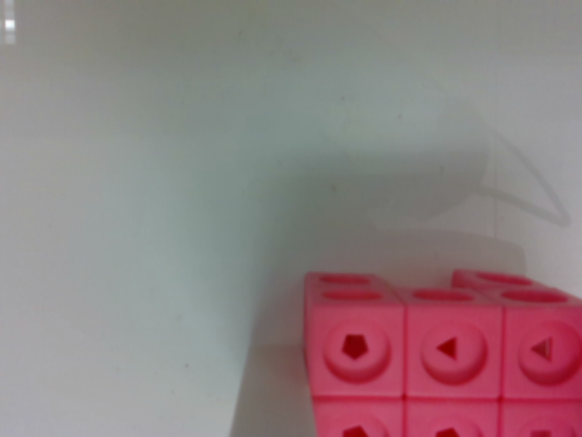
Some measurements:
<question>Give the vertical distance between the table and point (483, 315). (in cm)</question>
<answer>Approximately 3.5 cm</answer>
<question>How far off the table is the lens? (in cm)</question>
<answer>Approximately 14.5 cm</answer>
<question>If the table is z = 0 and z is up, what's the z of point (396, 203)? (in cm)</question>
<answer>Approximately 0.0 cm</answer>
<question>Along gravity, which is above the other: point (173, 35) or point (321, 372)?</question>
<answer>Point (321, 372)</answer>
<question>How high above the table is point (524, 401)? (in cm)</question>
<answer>Approximately 3.5 cm</answer>
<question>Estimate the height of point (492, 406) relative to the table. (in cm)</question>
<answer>Approximately 3.6 cm</answer>
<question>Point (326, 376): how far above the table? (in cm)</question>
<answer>Approximately 3.5 cm</answer>
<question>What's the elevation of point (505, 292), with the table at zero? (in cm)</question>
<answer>Approximately 2.4 cm</answer>
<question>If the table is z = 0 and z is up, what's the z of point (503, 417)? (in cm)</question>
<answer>Approximately 3.5 cm</answer>
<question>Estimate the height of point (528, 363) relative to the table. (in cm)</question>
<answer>Approximately 3.5 cm</answer>
